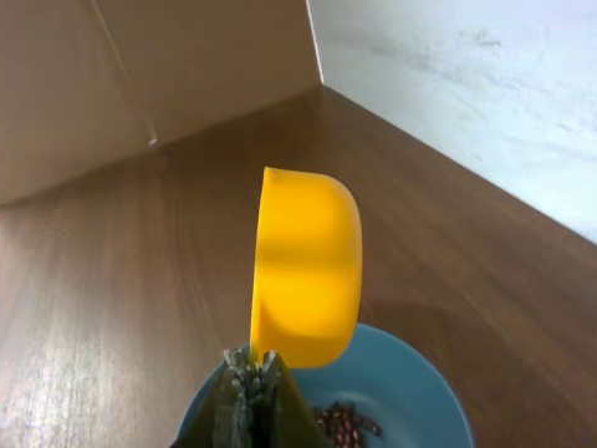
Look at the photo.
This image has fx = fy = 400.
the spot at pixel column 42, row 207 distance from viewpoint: 783 millimeters
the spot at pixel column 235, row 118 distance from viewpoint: 926 millimeters
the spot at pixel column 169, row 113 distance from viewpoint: 872 millimeters
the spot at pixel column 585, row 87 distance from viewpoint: 384 millimeters
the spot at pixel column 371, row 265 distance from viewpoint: 470 millimeters
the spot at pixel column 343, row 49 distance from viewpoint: 798 millimeters
